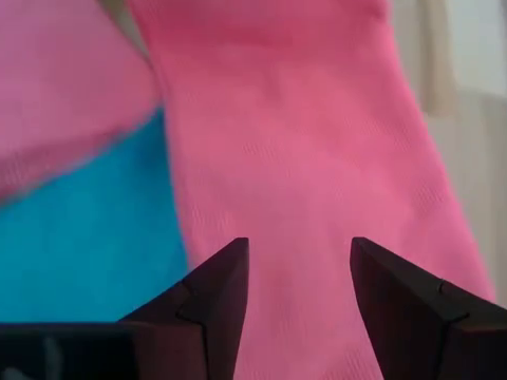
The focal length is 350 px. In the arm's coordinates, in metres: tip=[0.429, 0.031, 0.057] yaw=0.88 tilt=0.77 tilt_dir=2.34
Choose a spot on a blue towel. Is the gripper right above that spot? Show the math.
Blue towel: pixel (54, 253)
Where the gripper would land: (285, 275)
Offset right in the picture ≈ -0.095 m
Offset up in the picture ≈ 0.006 m
Picture right, in the arm's axes = (cos(yaw), sin(yaw)) = (cos(0.88), sin(0.88)) = (0.637, 0.771)
Picture up, in the arm's axes = (-sin(yaw), cos(yaw)) = (-0.771, 0.637)
Move = offset right · picture right + offset up · picture up = -0.095 · (0.637, 0.771) + 0.006 · (-0.771, 0.637) = (-0.065, -0.069) m
Goal = tip + move = (0.429, 0.031) + (-0.065, -0.069) = (0.364, -0.038) m
Length of the move = √((-0.065)² + (-0.069)²) = 0.095 m
Lined up (within 0.02 m)? 0.095 ≥ 0.02, so no
